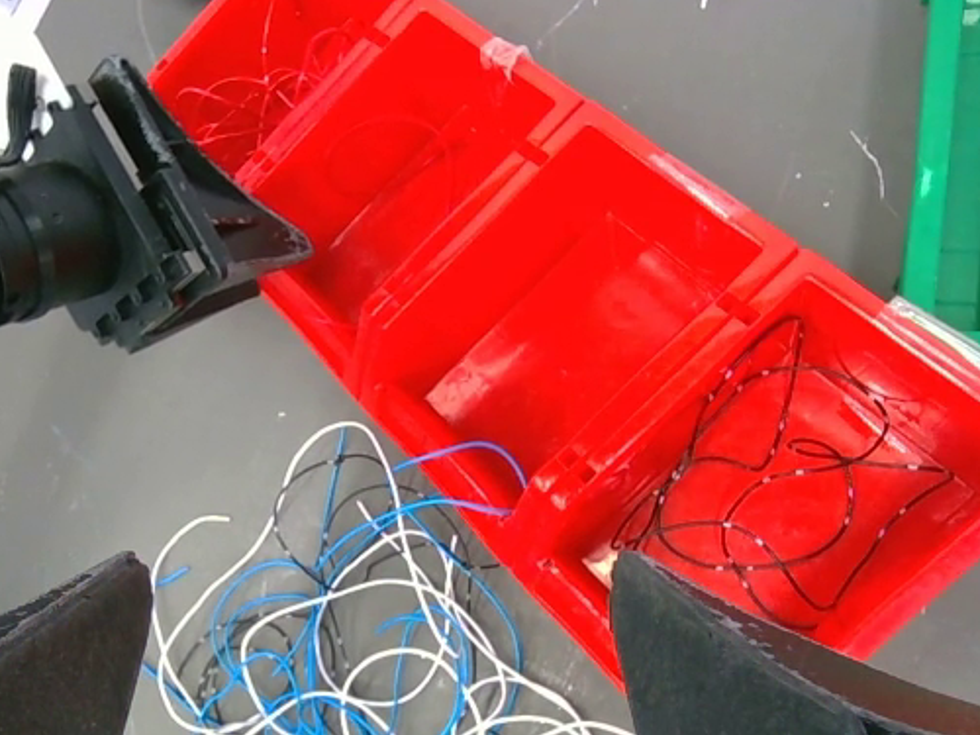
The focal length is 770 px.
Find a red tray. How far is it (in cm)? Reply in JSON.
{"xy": [530, 285], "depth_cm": 41.5}
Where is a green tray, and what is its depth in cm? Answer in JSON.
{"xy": [957, 261], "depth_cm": 34.5}
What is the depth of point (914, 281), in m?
0.300
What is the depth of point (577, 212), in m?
0.392
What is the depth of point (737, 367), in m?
0.328
